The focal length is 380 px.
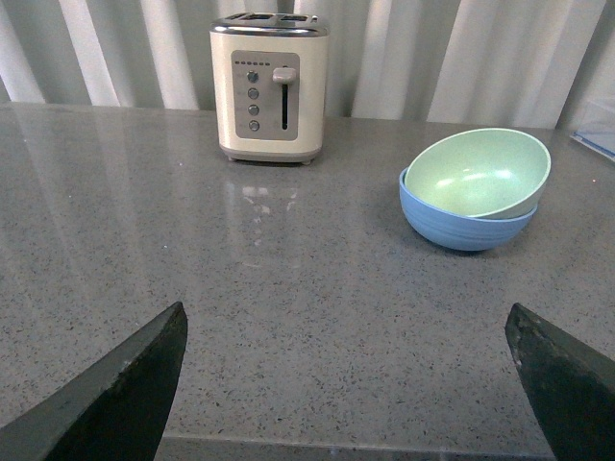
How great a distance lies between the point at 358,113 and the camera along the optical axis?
787 mm

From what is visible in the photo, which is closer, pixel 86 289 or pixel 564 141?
pixel 86 289

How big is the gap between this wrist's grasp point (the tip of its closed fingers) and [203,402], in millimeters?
179

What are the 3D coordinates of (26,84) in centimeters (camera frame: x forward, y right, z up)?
(78.0, -57.7, 31.3)

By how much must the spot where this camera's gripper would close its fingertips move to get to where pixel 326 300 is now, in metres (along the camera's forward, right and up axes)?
(0.223, 0.007, -0.033)

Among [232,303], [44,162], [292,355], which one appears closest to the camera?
[292,355]

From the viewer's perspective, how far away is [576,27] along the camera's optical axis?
2.230 feet

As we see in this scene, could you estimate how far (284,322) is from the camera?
0.30 m

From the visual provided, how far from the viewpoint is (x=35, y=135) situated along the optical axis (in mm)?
652

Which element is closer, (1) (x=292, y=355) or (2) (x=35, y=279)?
(1) (x=292, y=355)

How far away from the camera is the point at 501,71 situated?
2.402 ft

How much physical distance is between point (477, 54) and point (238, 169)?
0.51 meters

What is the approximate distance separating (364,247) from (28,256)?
325mm

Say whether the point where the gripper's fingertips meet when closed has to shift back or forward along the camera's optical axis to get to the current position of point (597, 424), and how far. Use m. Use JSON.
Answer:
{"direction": "back", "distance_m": 0.029}

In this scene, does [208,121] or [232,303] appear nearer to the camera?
[232,303]

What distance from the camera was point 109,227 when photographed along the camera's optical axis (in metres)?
0.41

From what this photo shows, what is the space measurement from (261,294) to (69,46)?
2.436 ft

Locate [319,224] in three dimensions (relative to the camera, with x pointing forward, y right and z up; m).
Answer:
(0.428, 0.014, 0.013)

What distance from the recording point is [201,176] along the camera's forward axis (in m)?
0.53

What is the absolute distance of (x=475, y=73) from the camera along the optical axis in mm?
735

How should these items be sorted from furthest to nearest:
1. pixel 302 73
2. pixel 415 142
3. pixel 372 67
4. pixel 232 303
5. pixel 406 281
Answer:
pixel 372 67
pixel 415 142
pixel 302 73
pixel 406 281
pixel 232 303

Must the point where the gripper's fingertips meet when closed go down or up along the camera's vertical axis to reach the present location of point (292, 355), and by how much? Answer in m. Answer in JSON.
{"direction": "down", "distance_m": 0.064}

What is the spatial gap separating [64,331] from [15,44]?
2.427 feet

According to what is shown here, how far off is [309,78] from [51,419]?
1.582 feet

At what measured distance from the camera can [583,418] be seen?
7.6 centimetres

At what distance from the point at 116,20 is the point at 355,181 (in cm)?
58.6

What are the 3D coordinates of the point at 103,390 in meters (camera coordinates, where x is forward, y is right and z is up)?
(0.067, -0.036, -0.027)
